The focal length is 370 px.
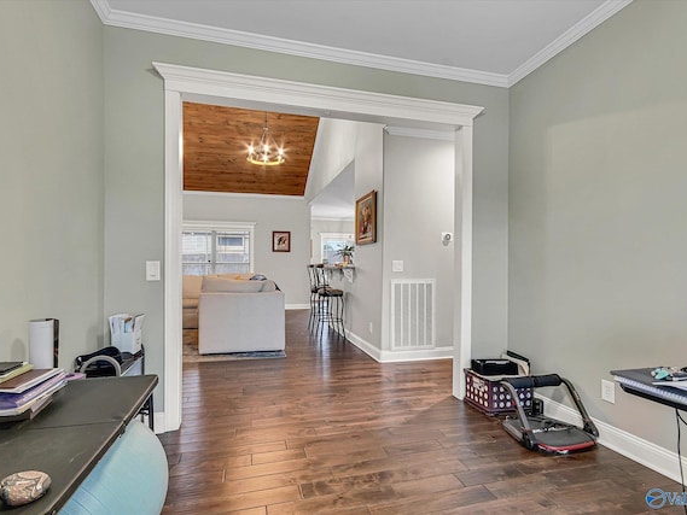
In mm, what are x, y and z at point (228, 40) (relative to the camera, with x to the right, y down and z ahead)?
(-806, -1522, 2568)

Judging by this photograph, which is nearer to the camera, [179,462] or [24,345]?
[24,345]

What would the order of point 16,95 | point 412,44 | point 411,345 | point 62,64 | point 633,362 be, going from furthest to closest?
point 411,345
point 412,44
point 633,362
point 62,64
point 16,95

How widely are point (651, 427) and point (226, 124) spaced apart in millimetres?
6758

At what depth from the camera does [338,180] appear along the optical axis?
6590mm

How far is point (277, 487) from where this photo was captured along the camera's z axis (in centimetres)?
188

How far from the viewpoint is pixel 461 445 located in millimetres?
2356

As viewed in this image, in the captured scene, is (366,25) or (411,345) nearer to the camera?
(366,25)

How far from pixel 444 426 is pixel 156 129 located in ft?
9.40

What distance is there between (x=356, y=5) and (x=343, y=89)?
58cm

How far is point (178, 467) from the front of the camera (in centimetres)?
204

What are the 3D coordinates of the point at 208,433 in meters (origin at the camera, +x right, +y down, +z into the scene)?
(-0.91, 1.18, 2.45)

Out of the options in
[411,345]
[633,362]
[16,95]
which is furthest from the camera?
[411,345]

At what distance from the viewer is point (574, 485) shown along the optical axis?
195 centimetres

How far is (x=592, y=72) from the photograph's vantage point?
8.13ft

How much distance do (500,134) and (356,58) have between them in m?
1.39

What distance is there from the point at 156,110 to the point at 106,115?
12.0 inches

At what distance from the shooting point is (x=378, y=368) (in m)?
4.04

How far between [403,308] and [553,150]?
89.6 inches

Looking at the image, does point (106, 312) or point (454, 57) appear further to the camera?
point (454, 57)

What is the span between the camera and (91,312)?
86.0 inches

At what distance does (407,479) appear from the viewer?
1975mm

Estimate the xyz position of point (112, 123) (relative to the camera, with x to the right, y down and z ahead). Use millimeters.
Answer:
(-1525, -885, 2399)
